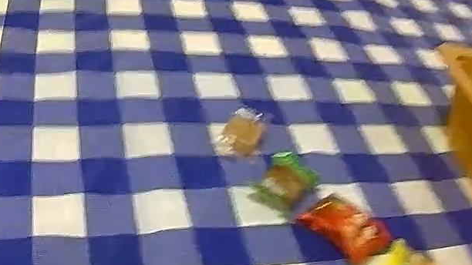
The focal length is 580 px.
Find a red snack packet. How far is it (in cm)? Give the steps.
Pixel: (352, 229)
Edges: (316, 203), (378, 252)
Size in the image = √((378 - 316)² + (252 - 203)²) = 79 px
True size ≈ 4.4 cm
Distance from the camera = focal length · true size / size in the image = 580 · 4.4 / 79 = 32.3 cm
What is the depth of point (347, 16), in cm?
53.5
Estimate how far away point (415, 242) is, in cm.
33.8
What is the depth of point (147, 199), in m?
0.31
